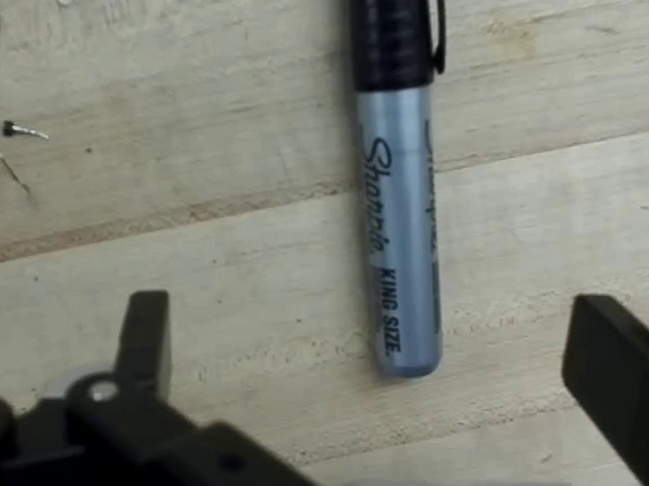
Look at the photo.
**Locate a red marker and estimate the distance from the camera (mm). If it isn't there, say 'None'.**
None

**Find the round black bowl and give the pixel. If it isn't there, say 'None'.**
None

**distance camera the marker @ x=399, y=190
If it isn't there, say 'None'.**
I'd estimate 228 millimetres.

